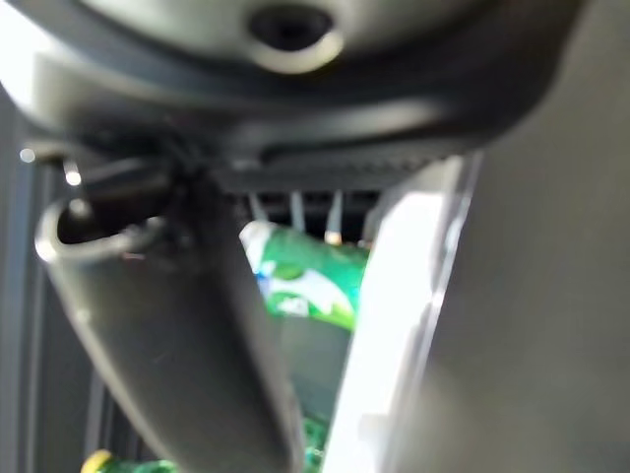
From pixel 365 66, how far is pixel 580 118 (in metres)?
0.062

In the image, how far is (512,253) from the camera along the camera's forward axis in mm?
83

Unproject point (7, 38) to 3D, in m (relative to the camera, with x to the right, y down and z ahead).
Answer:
(-0.048, -0.033, 0.045)

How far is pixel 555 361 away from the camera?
8.1 cm

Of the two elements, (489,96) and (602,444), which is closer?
(489,96)

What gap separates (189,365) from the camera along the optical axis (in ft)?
0.198

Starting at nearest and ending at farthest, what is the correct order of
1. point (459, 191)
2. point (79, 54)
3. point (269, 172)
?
1. point (79, 54)
2. point (269, 172)
3. point (459, 191)

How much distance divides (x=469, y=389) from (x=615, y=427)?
5.7cm

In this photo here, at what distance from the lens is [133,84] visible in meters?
0.047

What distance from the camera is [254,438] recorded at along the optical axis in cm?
7.3

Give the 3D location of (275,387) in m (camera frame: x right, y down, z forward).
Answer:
(-0.010, 0.036, 0.075)

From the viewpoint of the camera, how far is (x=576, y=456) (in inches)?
4.49

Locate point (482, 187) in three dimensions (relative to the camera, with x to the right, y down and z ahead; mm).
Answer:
(58, -20, 102)

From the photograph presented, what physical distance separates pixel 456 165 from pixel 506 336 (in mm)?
57

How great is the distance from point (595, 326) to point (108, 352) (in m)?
0.115

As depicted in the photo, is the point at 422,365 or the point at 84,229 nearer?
the point at 84,229

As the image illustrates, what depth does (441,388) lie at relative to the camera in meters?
0.117

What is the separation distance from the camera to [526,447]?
11.7 cm

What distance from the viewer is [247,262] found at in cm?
6.9

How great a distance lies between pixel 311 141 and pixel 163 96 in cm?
2.5

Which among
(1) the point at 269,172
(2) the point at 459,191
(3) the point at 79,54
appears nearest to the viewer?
(3) the point at 79,54

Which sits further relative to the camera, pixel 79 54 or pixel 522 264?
pixel 522 264
